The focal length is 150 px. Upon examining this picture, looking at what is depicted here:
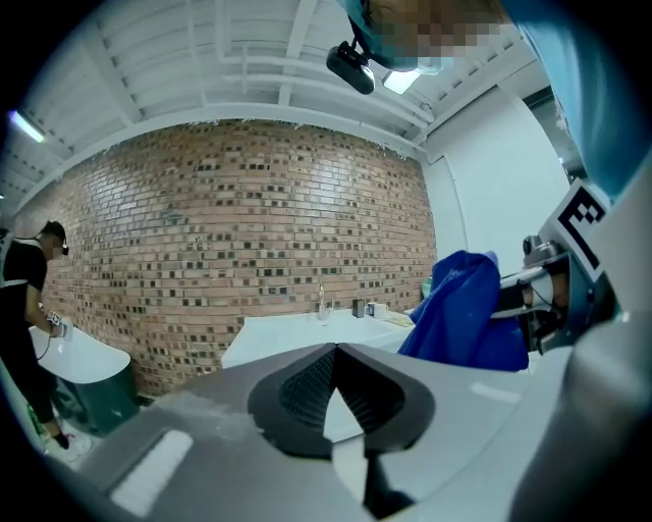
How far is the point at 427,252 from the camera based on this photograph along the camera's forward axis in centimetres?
143.1

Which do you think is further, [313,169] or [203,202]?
[313,169]

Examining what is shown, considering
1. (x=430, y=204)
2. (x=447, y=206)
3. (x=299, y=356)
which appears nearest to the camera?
(x=299, y=356)

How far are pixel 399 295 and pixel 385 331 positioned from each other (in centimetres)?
63.7

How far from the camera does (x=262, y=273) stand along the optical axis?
931 mm

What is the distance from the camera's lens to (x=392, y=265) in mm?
1264

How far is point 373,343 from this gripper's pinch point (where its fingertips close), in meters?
0.625

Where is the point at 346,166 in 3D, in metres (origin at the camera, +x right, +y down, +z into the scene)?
(0.148, -0.847, 1.167)

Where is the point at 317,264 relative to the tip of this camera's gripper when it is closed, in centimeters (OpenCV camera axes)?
(-9.2, -6.4, 94.0)

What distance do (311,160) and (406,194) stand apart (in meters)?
0.983

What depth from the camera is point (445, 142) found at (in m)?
1.077

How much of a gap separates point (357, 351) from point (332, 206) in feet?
3.725

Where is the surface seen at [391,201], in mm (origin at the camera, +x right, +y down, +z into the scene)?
(574, -600, 1299)

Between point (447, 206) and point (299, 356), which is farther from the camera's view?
point (447, 206)

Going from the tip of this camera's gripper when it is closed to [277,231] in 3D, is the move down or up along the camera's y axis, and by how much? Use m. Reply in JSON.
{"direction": "up", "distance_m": 0.280}

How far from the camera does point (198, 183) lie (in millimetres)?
801

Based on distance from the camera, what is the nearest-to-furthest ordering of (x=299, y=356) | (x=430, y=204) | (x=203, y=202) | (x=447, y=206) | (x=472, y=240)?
1. (x=299, y=356)
2. (x=203, y=202)
3. (x=472, y=240)
4. (x=447, y=206)
5. (x=430, y=204)

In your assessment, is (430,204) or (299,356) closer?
(299,356)

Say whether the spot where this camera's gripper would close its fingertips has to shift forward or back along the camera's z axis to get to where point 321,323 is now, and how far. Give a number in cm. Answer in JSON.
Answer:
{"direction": "forward", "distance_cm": 79.6}

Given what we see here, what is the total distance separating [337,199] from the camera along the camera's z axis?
112.3 centimetres

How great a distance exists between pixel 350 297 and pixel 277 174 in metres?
1.051

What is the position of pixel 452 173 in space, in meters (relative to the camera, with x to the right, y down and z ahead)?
(1.193, -0.896, 1.116)

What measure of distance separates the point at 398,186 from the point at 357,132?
26.68 inches

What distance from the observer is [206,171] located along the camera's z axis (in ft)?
2.687

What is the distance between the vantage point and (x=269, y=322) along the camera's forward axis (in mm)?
877

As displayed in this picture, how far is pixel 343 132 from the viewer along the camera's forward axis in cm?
118.8

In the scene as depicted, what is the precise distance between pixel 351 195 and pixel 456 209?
1028mm
